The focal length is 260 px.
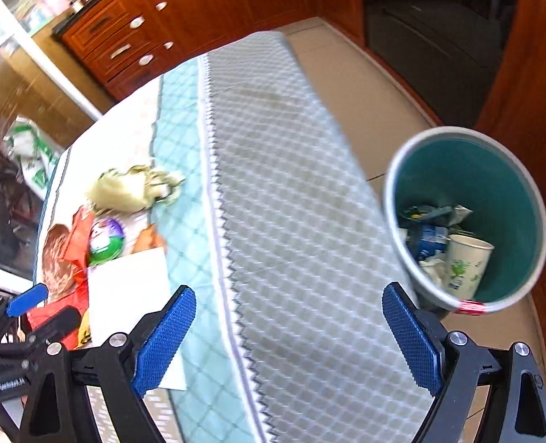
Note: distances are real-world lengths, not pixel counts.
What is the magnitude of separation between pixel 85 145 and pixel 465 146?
667 mm

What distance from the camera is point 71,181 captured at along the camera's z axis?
37.0cm

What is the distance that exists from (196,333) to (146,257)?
8.6cm

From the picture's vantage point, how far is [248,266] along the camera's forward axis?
8.20 inches

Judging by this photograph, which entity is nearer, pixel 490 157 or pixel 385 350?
pixel 385 350

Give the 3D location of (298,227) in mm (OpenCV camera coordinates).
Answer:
(21, 5, 209)

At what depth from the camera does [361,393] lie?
146 millimetres

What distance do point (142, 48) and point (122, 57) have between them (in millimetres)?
116

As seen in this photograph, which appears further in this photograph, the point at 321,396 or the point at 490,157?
the point at 490,157

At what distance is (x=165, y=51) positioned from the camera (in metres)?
1.03

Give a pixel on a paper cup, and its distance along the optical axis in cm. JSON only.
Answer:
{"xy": [469, 265], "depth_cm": 25.6}

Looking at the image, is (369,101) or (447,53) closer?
(447,53)

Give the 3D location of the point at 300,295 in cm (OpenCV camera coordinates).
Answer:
(2.0, 5.6, 18.6)

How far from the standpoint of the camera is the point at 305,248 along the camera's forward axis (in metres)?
0.20

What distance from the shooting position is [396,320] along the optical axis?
0.09 metres

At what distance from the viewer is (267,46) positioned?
333 mm

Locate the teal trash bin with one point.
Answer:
(512, 201)

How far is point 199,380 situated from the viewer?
0.18m

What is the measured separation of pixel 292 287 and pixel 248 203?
0.09m
